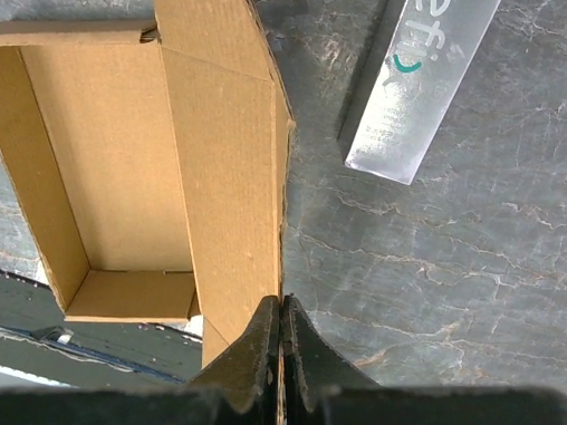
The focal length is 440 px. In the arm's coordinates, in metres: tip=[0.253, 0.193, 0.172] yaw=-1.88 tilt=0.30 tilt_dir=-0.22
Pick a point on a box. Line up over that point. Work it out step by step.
Box: at (140, 132)
Where the gripper would land: (281, 248)
Gap right in the picture ≈ -0.092 m
Gap up in the picture ≈ 0.011 m
Picture right, in the arm's axes = (cos(yaw), sin(yaw)) = (cos(-1.88), sin(-1.88)) = (-0.304, -0.953)
Picture up, in the arm's axes = (-sin(yaw), cos(yaw)) = (0.953, -0.304)
Move = gap right × picture right + gap up × picture up = -0.092 × (-0.304, -0.953) + 0.011 × (0.953, -0.304) = (0.038, 0.084) m
New position = tip + move = (0.253, 0.193) + (0.038, 0.084) = (0.291, 0.277) m
Length of the move = √(0.038² + 0.084²) = 0.092 m
Lined up to begin with (within 0.02 m)? 0.092 ≥ 0.02, so no
